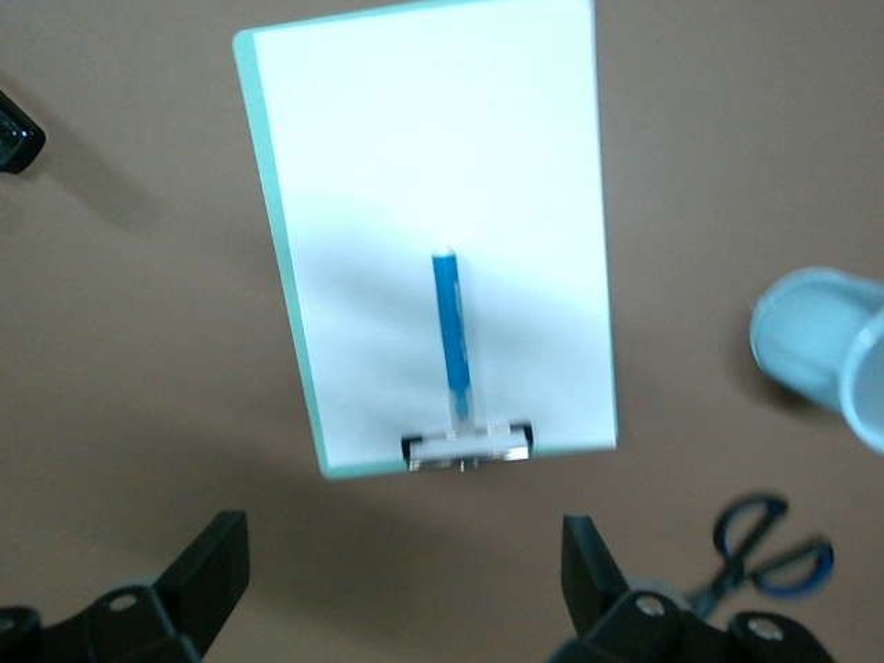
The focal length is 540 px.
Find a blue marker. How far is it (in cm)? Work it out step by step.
Pixel: (444, 261)
Edge pixels: (443, 251), (464, 428)
Size in the image = √((464 - 443)² + (428 - 251)²) = 178 px
Physical size ≈ 12.8 cm
Distance from the camera = focal length × physical size / size in the image = 540 × 12.8 / 178 = 38.8 cm
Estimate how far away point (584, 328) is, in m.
0.372
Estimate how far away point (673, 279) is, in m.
0.364
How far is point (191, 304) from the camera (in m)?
0.377
